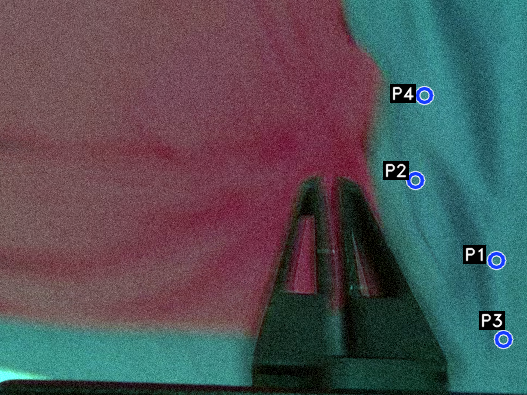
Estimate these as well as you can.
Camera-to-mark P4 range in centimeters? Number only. 18.2
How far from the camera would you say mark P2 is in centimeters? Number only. 19.0
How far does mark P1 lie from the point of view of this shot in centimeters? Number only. 18.3
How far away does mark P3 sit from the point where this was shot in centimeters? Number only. 18.9
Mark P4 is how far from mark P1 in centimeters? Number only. 9.9
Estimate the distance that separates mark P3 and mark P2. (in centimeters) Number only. 10.6
